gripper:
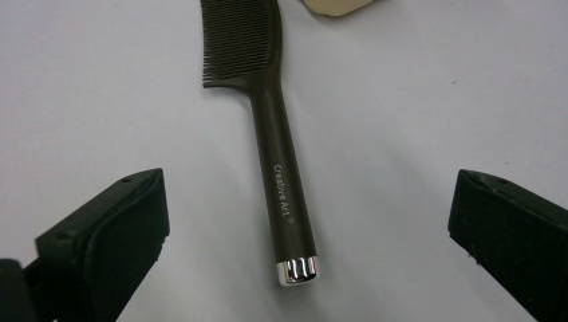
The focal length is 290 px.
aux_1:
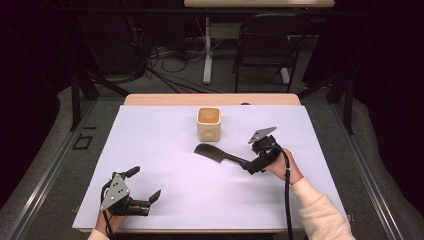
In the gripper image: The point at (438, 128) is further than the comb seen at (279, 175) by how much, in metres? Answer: 0.034
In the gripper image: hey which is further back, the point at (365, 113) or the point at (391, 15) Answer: point at (391, 15)
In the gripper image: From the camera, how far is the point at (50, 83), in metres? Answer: 0.172
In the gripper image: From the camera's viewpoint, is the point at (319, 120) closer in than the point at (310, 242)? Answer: nope
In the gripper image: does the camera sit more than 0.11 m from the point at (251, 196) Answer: yep
